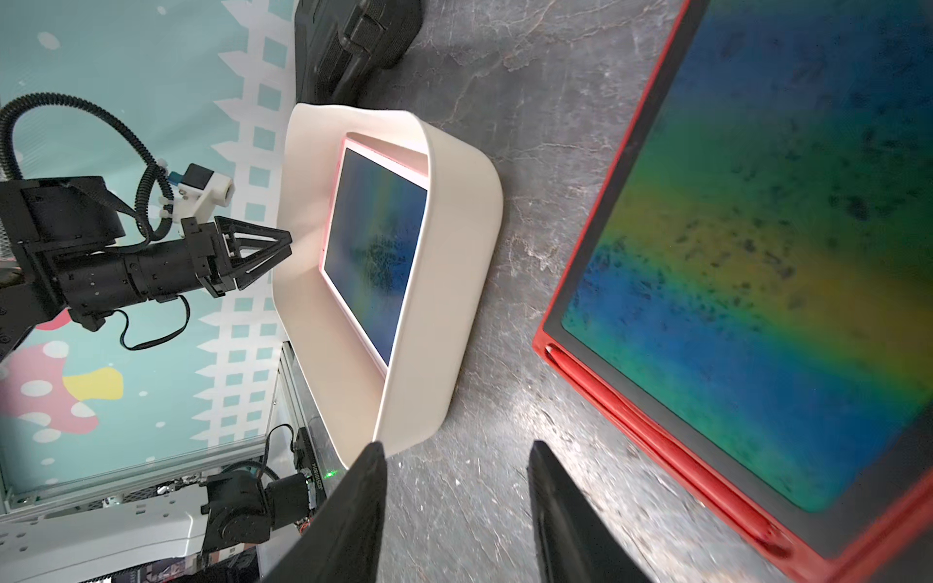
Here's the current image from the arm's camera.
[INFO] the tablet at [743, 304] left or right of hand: Right
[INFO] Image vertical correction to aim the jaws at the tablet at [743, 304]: Up
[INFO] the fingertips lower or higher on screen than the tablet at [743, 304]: Lower
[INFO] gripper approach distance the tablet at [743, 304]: 5.7 cm
